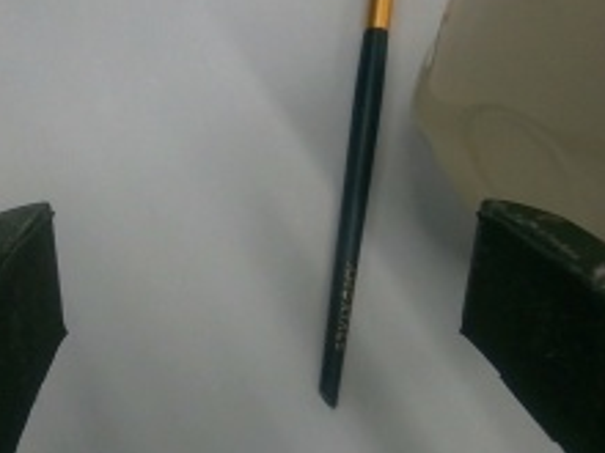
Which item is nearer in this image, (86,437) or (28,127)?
(86,437)

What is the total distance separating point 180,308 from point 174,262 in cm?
1.4

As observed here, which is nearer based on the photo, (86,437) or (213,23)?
(86,437)

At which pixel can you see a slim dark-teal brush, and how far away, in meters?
(353, 245), 0.172 meters

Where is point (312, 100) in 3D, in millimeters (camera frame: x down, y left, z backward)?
(-38, -2, -183)

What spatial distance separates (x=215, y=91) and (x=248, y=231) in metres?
0.04

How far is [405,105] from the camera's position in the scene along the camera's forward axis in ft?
0.60

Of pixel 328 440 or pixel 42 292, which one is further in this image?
pixel 328 440

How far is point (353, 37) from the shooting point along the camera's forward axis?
0.622ft

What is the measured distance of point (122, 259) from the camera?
167mm

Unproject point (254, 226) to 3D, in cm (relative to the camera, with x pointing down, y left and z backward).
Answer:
(0.0, 1.4, -17.2)

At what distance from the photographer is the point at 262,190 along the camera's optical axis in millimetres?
175

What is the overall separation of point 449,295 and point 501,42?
0.07 meters

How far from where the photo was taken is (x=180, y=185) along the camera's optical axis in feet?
0.57

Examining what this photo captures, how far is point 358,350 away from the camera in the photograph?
0.17 metres

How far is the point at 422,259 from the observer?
6.79 inches

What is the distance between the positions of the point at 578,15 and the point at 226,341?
0.361 ft

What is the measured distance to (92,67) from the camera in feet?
0.60
